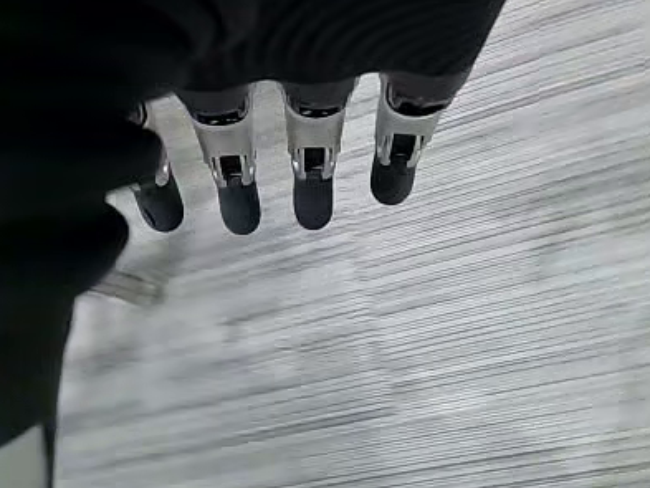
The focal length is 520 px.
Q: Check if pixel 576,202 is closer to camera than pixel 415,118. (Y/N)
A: N
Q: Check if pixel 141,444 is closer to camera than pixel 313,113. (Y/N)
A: N
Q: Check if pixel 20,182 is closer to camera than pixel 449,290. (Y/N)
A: Y
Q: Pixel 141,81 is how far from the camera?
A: 6.1 centimeters
